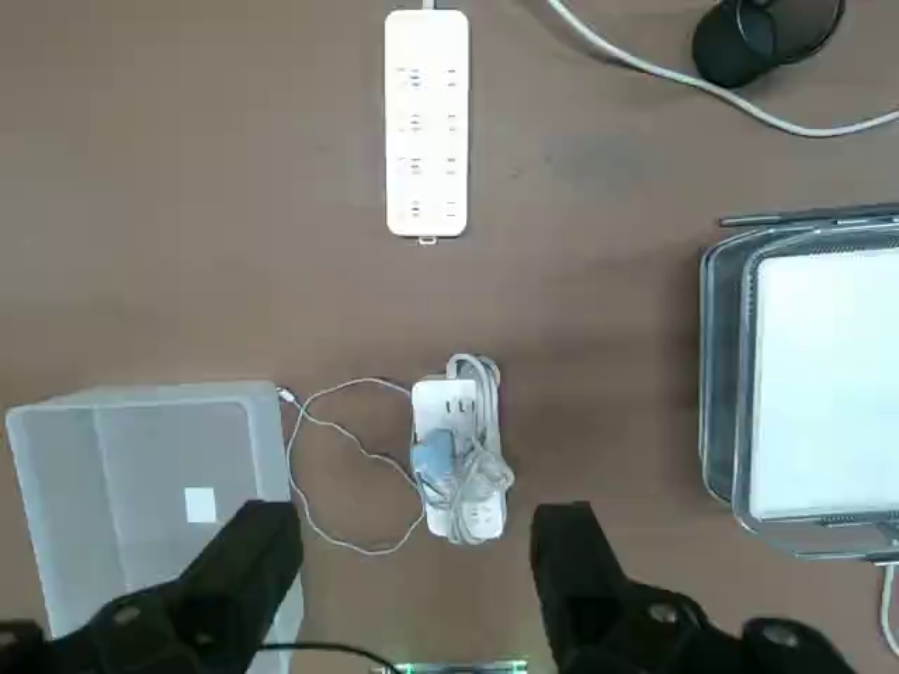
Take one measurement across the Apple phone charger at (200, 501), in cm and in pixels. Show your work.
Real size ≈ 4.4 cm
Opposite edges: (200, 487), (200, 523)
Size in the image = 523 - 487 = 36 px
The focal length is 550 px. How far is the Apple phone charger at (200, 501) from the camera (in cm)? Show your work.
Depth = focal length · real size / size in the image = 550 · 4.4 / 36 = 67.2 cm
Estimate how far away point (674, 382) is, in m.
0.604
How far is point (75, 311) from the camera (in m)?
0.596
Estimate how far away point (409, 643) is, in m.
0.673
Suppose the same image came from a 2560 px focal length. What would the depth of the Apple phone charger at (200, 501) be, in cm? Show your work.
Depth = focal length · real size / size in the image = 2560 · 4.4 / 36 = 312.9 cm
